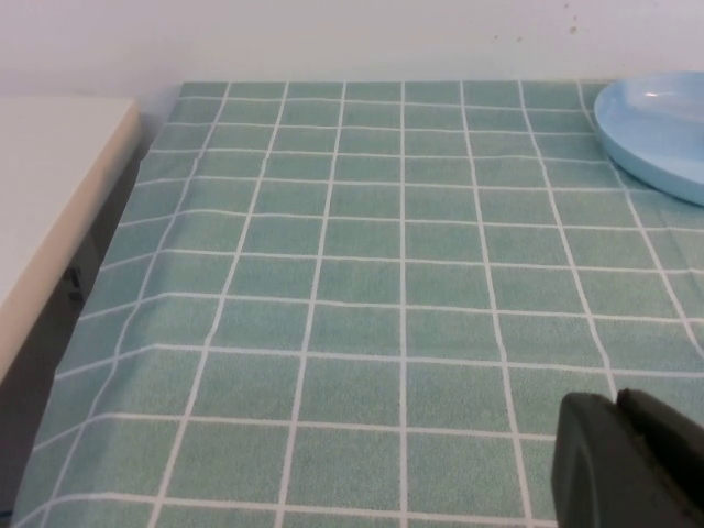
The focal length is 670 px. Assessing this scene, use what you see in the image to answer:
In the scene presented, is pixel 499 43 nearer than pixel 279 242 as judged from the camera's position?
No

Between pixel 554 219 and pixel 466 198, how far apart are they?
0.060 metres

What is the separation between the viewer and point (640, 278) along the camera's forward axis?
1.290 ft

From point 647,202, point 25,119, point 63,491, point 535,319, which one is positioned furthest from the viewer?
point 25,119

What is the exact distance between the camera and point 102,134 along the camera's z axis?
541 mm

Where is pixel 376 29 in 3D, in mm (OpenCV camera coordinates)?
(19, -209, 581)

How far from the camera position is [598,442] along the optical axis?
9.4cm

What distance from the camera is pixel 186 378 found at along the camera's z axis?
0.331 m

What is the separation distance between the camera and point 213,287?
38.7cm

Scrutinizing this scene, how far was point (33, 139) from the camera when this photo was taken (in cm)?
53.7

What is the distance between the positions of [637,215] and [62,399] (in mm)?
363

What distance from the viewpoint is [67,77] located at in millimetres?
610

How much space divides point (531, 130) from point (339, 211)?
0.626 feet

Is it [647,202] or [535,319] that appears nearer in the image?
[535,319]

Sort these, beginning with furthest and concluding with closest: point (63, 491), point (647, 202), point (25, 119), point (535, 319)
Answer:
point (25, 119), point (647, 202), point (535, 319), point (63, 491)

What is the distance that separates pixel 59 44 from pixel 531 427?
516mm

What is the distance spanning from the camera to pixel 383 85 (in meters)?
0.602

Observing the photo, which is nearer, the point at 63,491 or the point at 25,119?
the point at 63,491

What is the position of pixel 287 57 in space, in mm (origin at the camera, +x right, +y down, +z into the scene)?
(-59, -189, 597)

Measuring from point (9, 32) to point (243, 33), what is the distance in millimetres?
202

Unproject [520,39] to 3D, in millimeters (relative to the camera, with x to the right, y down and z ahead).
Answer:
(145, -202, 587)

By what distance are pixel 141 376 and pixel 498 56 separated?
16.85 inches

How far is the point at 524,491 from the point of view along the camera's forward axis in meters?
0.281
